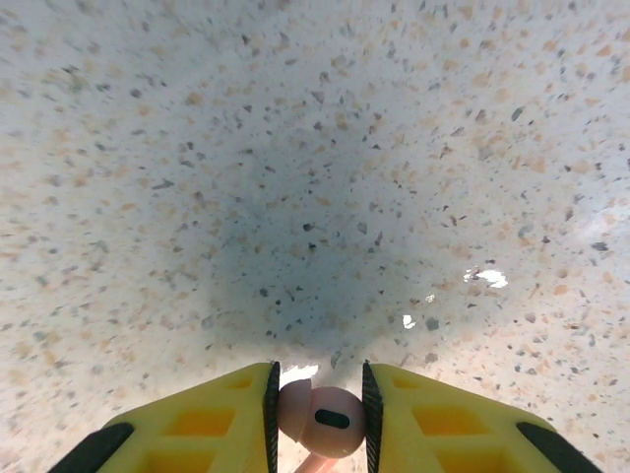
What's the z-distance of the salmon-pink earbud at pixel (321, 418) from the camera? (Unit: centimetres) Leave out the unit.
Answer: 8.5
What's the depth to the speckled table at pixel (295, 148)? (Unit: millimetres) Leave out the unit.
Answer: 96
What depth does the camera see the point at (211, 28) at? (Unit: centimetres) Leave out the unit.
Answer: 9.0
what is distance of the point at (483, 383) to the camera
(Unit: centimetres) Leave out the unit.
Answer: 11.0
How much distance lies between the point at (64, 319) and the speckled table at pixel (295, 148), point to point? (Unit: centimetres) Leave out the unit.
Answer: 7.7
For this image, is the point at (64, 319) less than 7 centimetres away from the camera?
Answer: no
